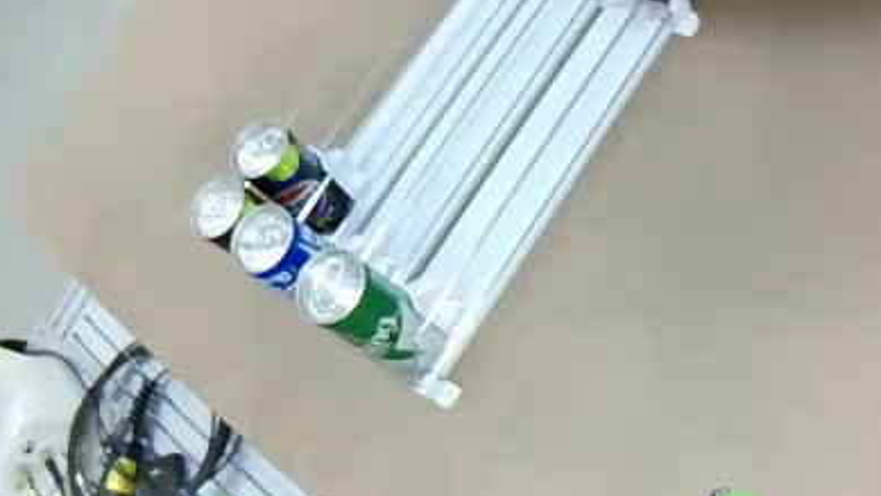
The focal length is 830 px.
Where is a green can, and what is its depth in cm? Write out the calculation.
Pixel: (345, 293)
Endpoints: (345, 336), (379, 275)
Size in the image = sqrt((379 - 345)^2 + (336 - 275)^2) = 70 px
Actual size: about 4.5 cm
Depth = focal length * actual size / size in the image = 830 * 4.5 / 70 = 53.4 cm
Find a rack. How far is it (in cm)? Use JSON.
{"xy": [465, 157], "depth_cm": 68.8}
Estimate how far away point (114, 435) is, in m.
0.889
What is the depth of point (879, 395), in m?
0.508
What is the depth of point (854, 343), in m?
0.528
